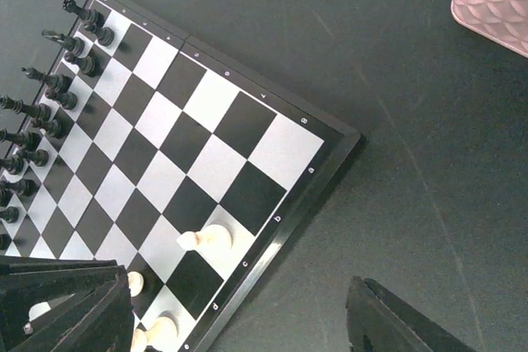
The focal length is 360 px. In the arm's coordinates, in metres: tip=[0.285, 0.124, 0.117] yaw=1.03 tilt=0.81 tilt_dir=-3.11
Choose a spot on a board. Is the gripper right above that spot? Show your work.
Board: pixel (181, 142)
Going straight down, the gripper lands at: (342, 274)
Gap right in the image ≈ -0.097 m
Gap up in the image ≈ 0.083 m
Image right, in the arm's axes = (cos(yaw), sin(yaw)) = (cos(1.03), sin(1.03)) = (0.515, 0.857)
Image up, in the arm's axes = (-sin(yaw), cos(yaw)) = (-0.857, 0.515)
Move = gap right × image right + gap up × image up = -0.097 × (0.515, 0.857) + 0.083 × (-0.857, 0.515) = (-0.121, -0.040) m
Target = tip + move = (0.285, 0.124) + (-0.121, -0.040) = (0.164, 0.084) m
Distance to move = √((-0.121)² + (-0.040)²) = 0.127 m
Lined up (within 0.02 m)? 0.127 ≥ 0.02, so no
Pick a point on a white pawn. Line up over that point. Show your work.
White pawn: pixel (216, 236)
Going straight down, the gripper lands at: (342, 274)
Gap right in the image ≈ -0.067 m
Gap up in the image ≈ 0.020 m
Image right, in the arm's axes = (cos(yaw), sin(yaw)) = (cos(1.03), sin(1.03)) = (0.515, 0.857)
Image up, in the arm's axes = (-sin(yaw), cos(yaw)) = (-0.857, 0.515)
Move = gap right × image right + gap up × image up = -0.067 × (0.515, 0.857) + 0.020 × (-0.857, 0.515) = (-0.052, -0.047) m
Target = tip + move = (0.285, 0.124) + (-0.052, -0.047) = (0.233, 0.077) m
Distance to move = √((-0.052)² + (-0.047)²) = 0.070 m
Lined up before the move (within 0.02 m)? 0.070 ≥ 0.02, so no
